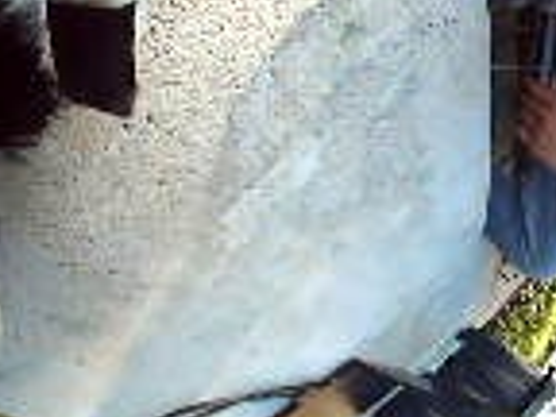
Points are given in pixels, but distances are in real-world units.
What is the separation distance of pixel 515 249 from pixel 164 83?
2.056ft

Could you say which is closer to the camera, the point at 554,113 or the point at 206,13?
the point at 206,13

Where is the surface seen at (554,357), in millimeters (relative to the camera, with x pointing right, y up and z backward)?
(4414, -2627, -3039)

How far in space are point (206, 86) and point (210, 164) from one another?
0.037 metres

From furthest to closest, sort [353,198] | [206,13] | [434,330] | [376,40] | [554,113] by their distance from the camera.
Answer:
[434,330] → [554,113] → [353,198] → [376,40] → [206,13]

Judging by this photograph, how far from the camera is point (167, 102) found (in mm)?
120

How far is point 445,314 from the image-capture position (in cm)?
48.7

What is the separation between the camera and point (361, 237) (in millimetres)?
225

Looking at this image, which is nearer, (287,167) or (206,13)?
(206,13)

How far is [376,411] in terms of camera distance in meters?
0.682

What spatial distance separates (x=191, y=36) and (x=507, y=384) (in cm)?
85.5

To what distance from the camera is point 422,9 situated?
0.449ft

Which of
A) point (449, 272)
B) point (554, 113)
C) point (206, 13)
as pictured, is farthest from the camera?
point (449, 272)

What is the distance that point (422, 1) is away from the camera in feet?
0.439

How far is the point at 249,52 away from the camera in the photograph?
0.121 m

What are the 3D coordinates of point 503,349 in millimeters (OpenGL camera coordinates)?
(559, -380, -551)

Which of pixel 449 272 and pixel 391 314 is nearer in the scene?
pixel 391 314

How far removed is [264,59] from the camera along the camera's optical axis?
12.6cm

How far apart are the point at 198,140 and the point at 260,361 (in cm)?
20.9

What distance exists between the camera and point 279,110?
142 millimetres

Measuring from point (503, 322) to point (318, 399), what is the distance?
446.7cm

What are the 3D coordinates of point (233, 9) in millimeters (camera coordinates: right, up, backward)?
(-23, 81, -108)

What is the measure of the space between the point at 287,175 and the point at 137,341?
0.483ft
